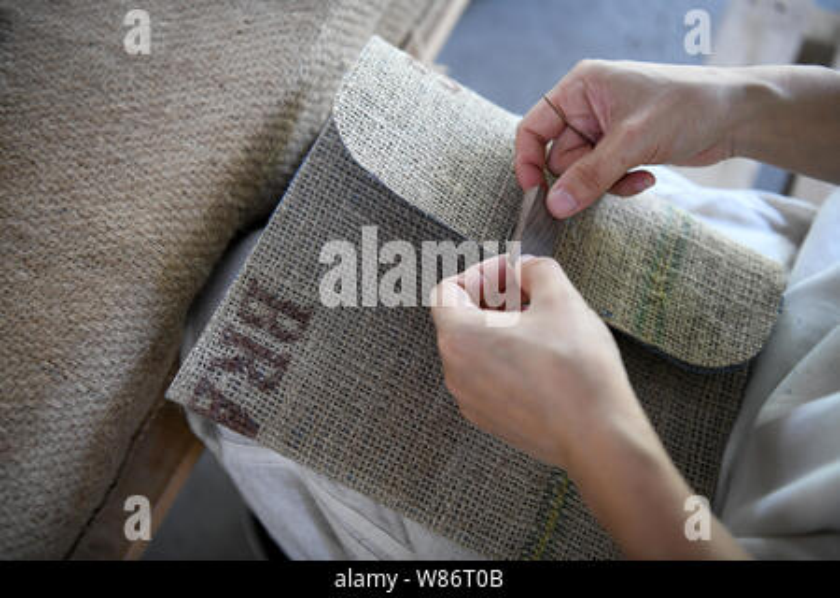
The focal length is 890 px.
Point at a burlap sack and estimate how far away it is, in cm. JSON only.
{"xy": [392, 354], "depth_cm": 58.3}
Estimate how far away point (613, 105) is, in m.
0.605
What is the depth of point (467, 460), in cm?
57.5
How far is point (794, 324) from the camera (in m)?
0.625
